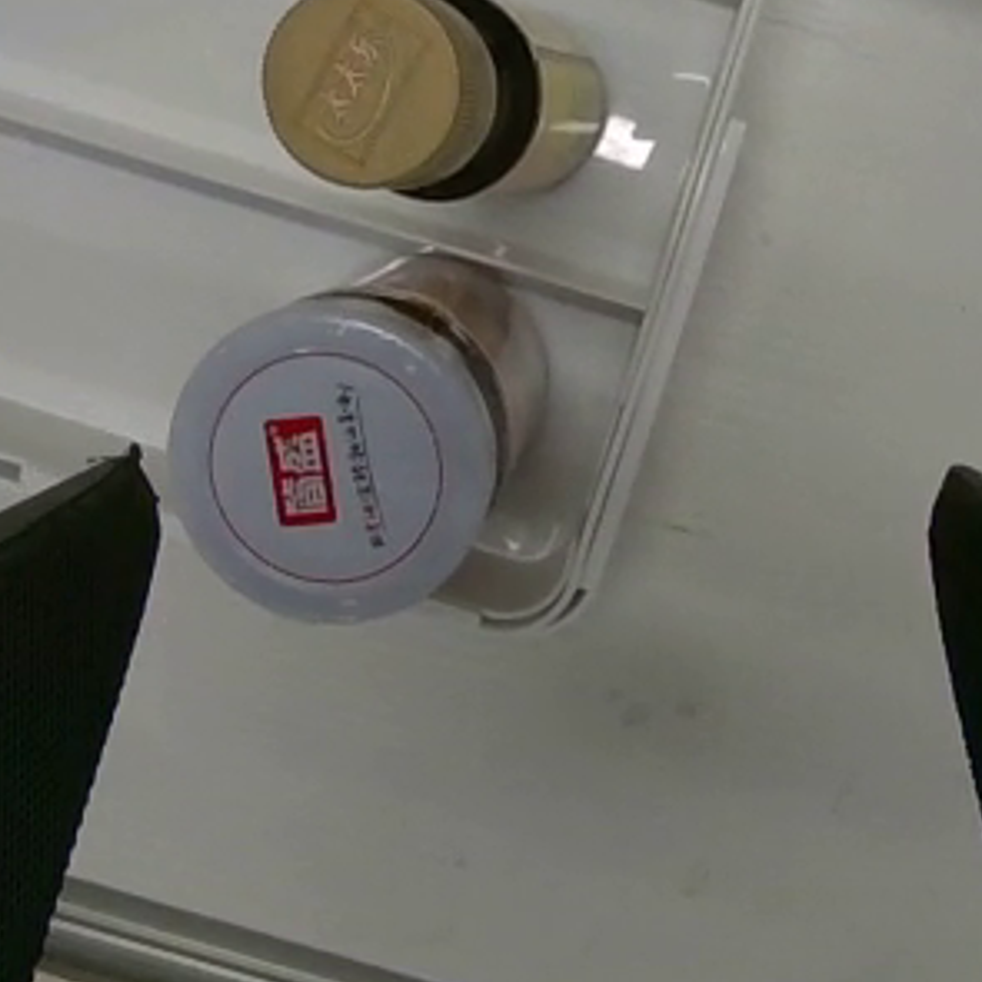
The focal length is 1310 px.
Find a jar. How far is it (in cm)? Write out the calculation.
Position in the image: (351, 427)
Edge pixels: (309, 300), (426, 598)
Size in the image = √((426 - 309)² + (598 - 300)²) = 320 px
Real size ≈ 6.0 cm
Distance = focal length · real size / size in the image = 1310 · 6.0 / 320 = 24.6 cm
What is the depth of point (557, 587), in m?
0.309
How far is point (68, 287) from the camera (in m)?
0.341
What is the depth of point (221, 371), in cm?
24.1
